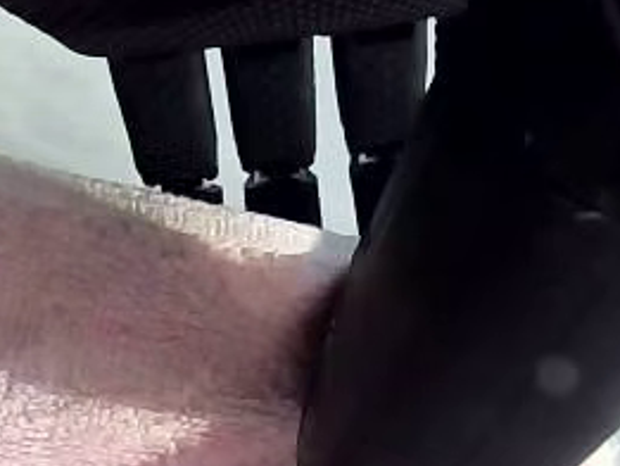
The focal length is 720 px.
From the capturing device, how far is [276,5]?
0.230ft

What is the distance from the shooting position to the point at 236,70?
12.4cm

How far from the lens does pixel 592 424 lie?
0.225 feet

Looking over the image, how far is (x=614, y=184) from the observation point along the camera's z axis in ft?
0.169

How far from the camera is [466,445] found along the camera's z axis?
7.2cm

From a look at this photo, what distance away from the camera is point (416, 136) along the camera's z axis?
6.6 cm

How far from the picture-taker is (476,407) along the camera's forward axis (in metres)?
0.069

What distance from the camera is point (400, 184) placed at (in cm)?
6.9
